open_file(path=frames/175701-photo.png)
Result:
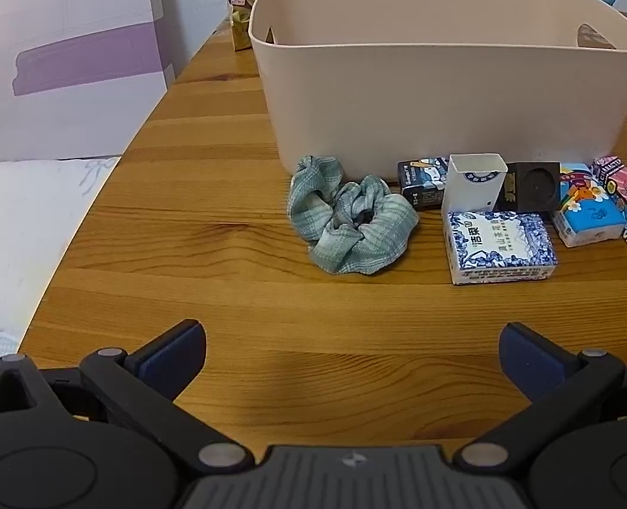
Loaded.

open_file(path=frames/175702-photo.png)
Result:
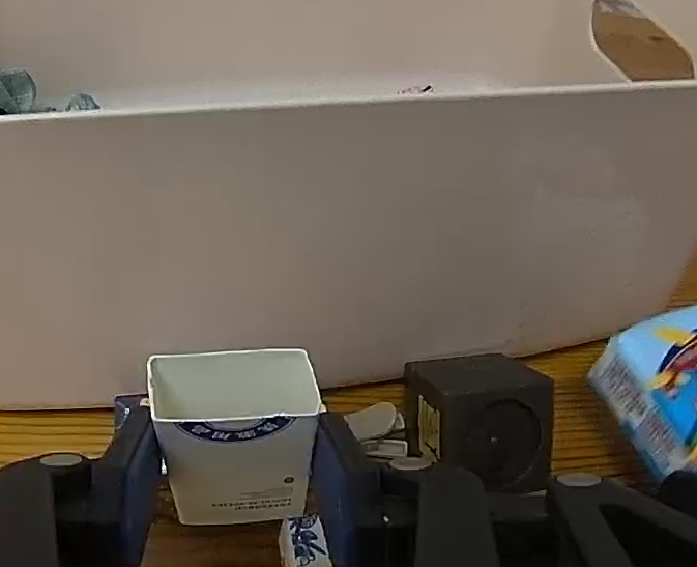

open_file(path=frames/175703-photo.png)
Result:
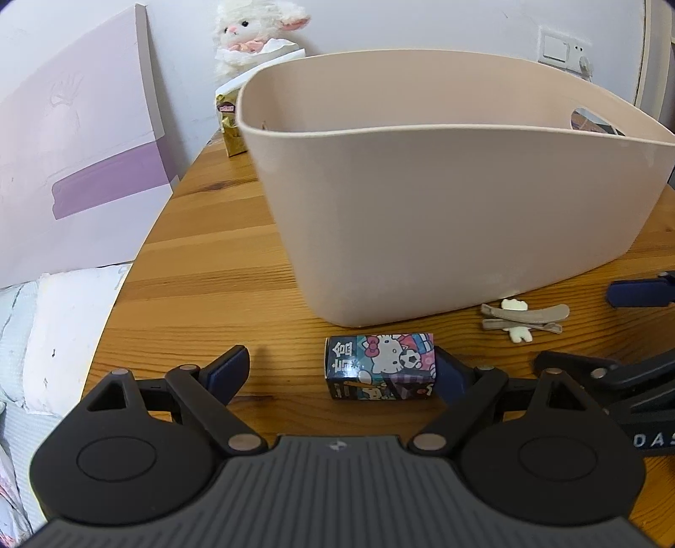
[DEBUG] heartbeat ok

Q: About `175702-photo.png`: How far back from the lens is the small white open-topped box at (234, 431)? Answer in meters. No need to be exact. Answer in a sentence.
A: The camera is separated from the small white open-topped box at (234, 431) by 0.14 m.
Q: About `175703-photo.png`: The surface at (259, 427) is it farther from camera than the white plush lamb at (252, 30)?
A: No
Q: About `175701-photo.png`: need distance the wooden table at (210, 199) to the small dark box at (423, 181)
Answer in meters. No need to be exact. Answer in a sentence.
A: A string stretched from the wooden table at (210, 199) to the small dark box at (423, 181) would measure 0.16 m.
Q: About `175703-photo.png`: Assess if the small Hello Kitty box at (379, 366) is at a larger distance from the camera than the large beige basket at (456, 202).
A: Yes
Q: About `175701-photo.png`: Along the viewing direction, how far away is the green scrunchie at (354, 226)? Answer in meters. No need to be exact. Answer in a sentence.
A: The camera sees the green scrunchie at (354, 226) at a depth of 0.28 m.
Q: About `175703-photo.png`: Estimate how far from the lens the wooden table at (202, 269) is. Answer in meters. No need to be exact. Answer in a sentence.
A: The picture puts the wooden table at (202, 269) at a depth of 0.22 m.
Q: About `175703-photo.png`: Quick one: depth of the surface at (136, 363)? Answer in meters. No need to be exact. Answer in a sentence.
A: The picture puts the surface at (136, 363) at a depth of 0.17 m.
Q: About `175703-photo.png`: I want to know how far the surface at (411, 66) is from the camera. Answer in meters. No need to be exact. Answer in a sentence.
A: From the lens, the surface at (411, 66) is about 0.23 m away.
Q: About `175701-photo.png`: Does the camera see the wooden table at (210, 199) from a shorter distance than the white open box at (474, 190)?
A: No
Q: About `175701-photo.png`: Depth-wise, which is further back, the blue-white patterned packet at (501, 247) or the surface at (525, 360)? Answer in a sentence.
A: Between the blue-white patterned packet at (501, 247) and the surface at (525, 360), the object deeper in the scene is the blue-white patterned packet at (501, 247).
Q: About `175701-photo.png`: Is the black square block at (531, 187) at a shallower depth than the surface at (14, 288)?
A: Yes
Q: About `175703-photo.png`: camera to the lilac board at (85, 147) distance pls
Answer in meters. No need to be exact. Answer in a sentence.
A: Looking through the camera, the lilac board at (85, 147) is about 0.44 m away.
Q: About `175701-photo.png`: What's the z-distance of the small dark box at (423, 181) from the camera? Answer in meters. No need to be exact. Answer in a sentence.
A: The small dark box at (423, 181) sits 0.29 m from the camera.
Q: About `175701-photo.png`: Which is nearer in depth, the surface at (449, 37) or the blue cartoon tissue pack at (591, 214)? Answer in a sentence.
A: Between the surface at (449, 37) and the blue cartoon tissue pack at (591, 214), the one that comes first in depth is the blue cartoon tissue pack at (591, 214).
